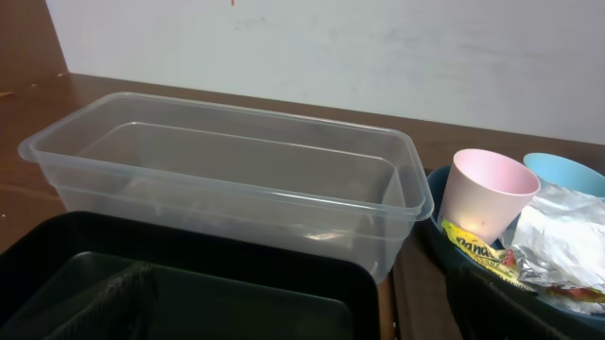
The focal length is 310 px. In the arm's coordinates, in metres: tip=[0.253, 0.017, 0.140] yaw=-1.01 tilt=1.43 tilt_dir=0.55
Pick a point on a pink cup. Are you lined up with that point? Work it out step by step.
Pink cup: pixel (482, 194)
Spot straight below the gripper: below the image
Offset right in the image ≈ 0.162 m
Offset up in the image ≈ 0.146 m
Image right, in the arm's axes = (cos(yaw), sin(yaw)) = (cos(-1.01), sin(-1.01)) = (0.532, -0.847)
Image up, in the arm's axes = (-sin(yaw), cos(yaw)) = (0.847, 0.532)
Move = offset right · image right + offset up · image up = 0.162 · (0.532, -0.847) + 0.146 · (0.847, 0.532) = (0.210, -0.060) m
Target = tip + move = (0.253, 0.017) + (0.210, -0.060) = (0.463, -0.043) m
Length of the move = √(0.210² + (-0.060)²) = 0.218 m
Lined up (within 0.02 m)? 0.218 ≥ 0.02, so no
